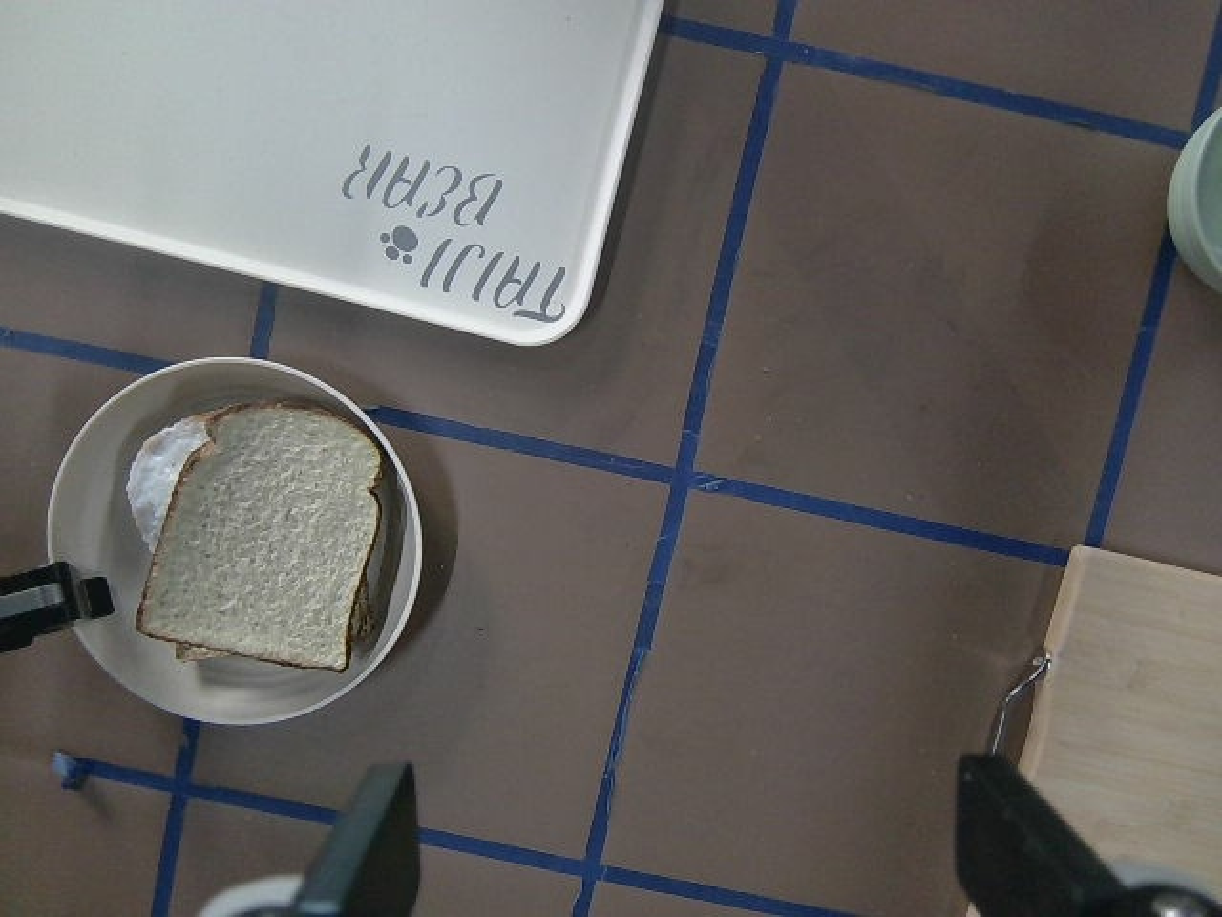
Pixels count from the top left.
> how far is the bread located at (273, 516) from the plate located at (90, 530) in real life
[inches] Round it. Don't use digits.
four inches
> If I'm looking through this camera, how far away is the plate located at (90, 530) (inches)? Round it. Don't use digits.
nineteen inches
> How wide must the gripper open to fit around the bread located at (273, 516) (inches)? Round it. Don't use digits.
four inches
